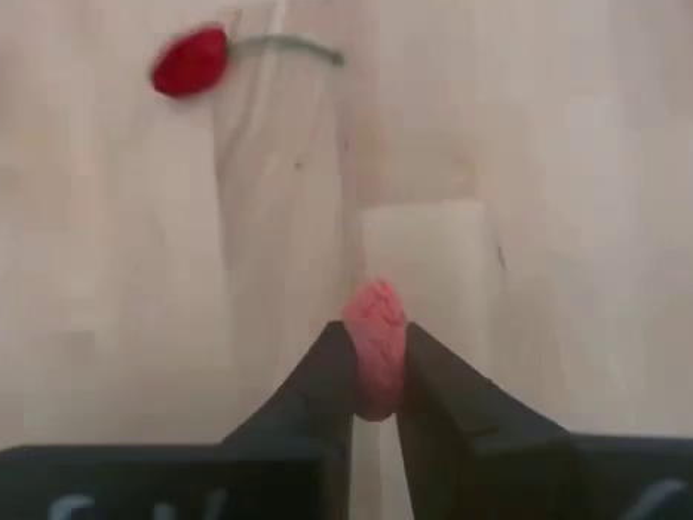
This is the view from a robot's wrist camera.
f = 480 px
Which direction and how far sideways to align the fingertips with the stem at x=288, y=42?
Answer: 2.5cm left
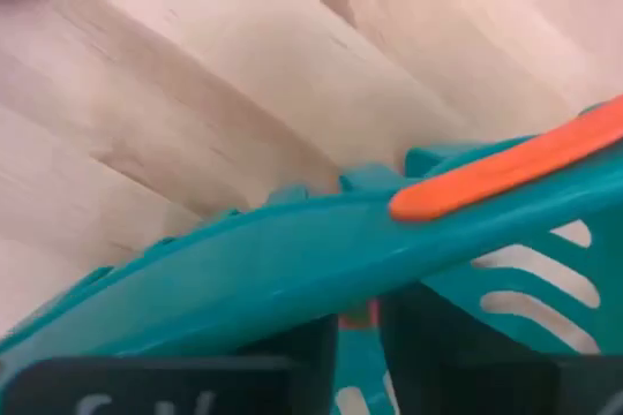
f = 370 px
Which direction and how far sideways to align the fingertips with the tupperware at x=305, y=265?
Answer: 1.4cm left
